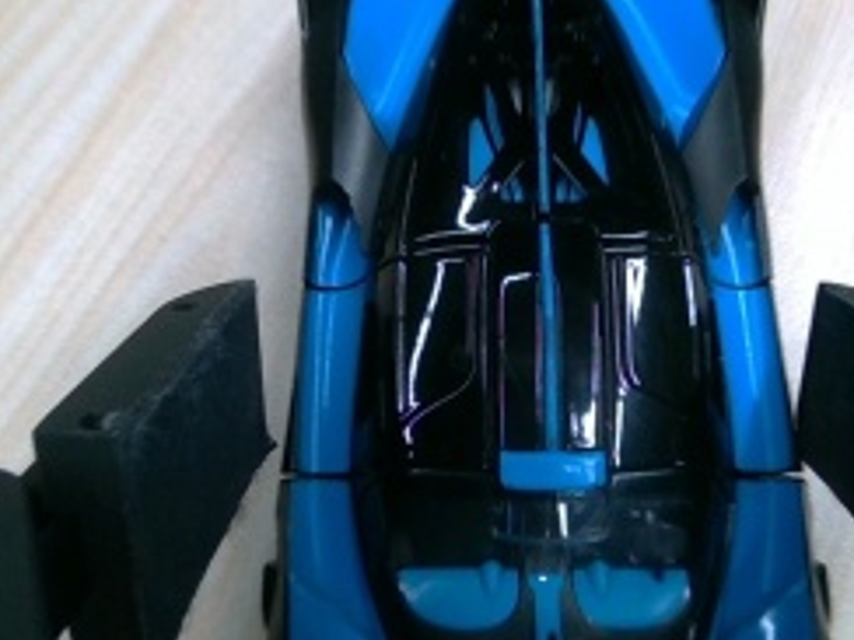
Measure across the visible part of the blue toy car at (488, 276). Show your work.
Actual size ~ 5.3 cm
Edge pixels: (306, 276), (768, 276)
Size in pixels = 768 - 306 = 462 px
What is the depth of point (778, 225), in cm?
12.8
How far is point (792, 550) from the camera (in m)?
0.079
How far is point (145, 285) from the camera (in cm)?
12.6
